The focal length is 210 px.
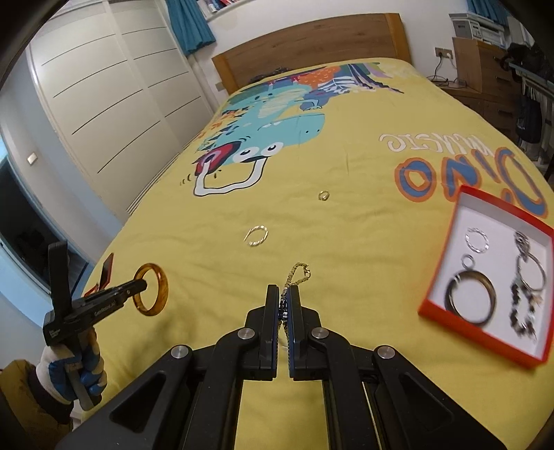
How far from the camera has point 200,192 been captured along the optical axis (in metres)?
0.54

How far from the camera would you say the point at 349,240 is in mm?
282

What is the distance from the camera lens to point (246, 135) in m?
0.71

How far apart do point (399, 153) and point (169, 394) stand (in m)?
0.47

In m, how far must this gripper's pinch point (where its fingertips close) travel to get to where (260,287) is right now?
0.16

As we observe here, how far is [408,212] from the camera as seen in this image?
0.898 ft

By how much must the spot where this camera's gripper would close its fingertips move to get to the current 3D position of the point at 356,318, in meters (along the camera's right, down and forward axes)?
(0.081, 0.055, 0.085)

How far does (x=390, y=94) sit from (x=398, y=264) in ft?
2.58

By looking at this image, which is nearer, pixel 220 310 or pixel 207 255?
pixel 220 310

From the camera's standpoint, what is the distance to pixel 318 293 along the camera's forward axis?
0.826ft

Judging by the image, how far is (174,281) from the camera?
36.0 centimetres

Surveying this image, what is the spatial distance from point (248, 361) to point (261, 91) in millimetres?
1482

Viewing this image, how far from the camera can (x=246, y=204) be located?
0.42 meters

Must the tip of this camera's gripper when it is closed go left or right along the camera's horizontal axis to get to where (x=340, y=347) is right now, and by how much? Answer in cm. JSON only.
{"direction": "right", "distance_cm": 2.1}

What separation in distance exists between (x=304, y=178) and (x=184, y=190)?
1.337 ft

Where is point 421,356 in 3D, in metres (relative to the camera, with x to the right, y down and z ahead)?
(0.144, 0.124, 0.160)

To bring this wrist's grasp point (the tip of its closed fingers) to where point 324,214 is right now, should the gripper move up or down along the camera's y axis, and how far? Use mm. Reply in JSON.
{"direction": "up", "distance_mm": 71}

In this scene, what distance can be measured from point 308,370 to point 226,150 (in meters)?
0.72

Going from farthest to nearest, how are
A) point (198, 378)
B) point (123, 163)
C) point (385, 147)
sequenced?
point (123, 163)
point (385, 147)
point (198, 378)

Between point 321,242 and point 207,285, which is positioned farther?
point 207,285

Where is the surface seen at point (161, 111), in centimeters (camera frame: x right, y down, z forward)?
(-87.9, -90.5, 117.7)

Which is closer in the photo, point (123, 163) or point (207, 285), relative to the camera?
point (207, 285)

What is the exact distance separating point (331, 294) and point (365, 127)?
459 millimetres

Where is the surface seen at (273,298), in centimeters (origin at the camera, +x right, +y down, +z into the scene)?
(-0.5, 3.2, 10.5)

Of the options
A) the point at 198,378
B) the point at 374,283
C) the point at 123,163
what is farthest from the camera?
the point at 123,163

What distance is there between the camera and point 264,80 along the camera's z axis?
49.56 inches

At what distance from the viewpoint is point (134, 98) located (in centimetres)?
93.5
